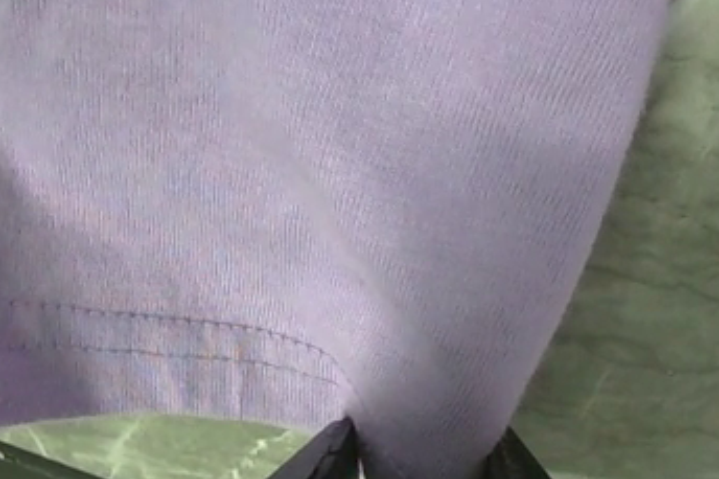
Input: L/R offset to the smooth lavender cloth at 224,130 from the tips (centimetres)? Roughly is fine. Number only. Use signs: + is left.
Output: 3
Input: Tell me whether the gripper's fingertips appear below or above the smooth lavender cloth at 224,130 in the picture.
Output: below
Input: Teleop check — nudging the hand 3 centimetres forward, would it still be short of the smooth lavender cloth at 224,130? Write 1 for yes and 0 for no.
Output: 0
